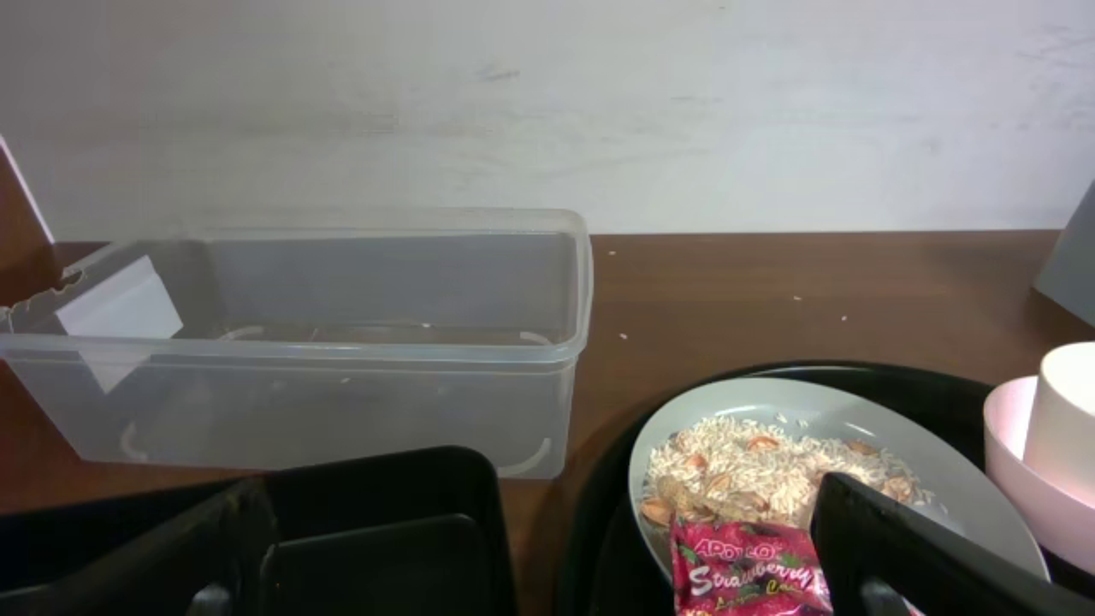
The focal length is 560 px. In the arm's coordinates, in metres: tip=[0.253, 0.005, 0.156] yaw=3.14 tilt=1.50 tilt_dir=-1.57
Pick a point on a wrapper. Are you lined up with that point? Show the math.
Wrapper: pixel (743, 567)
Spot straight below the gripper: below the image
Gap right in the image ≈ 0.082 m
Gap up in the image ≈ 0.081 m
Image right, in the arm's axes = (cos(yaw), sin(yaw)) = (cos(3.14), sin(3.14)) = (-1.000, 0.002)
Image up, in the arm's axes = (-sin(yaw), cos(yaw)) = (-0.002, -1.000)
Move = gap right × image right + gap up × image up = 0.082 × (-1.000, 0.002) + 0.081 × (-0.002, -1.000) = (-0.082, -0.081) m
Target = tip + move = (0.253, 0.005) + (-0.082, -0.081) = (0.171, -0.076) m
Length of the move = √((-0.082)² + (-0.081)²) = 0.115 m
Lined up (within 0.02 m)? 0.115 ≥ 0.02, so no
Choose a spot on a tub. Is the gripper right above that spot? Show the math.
Tub: pixel (325, 370)
Spot straight below the gripper: below the image
Gap right in the image ≈ -0.107 m
Gap up in the image ≈ 0.152 m
Image right, in the arm's axes = (cos(yaw), sin(yaw)) = (cos(3.14), sin(3.14)) = (-1.000, 0.002)
Image up, in the arm's axes = (-sin(yaw), cos(yaw)) = (-0.002, -1.000)
Move = gap right × image right + gap up × image up = -0.107 × (-1.000, 0.002) + 0.152 × (-0.002, -1.000) = (0.107, -0.152) m
Target = tip + move = (0.253, 0.005) + (0.107, -0.152) = (0.360, -0.147) m
Length of the move = √(0.107² + (-0.152)²) = 0.186 m
Lined up (within 0.02 m)? 0.186 ≥ 0.02, so no
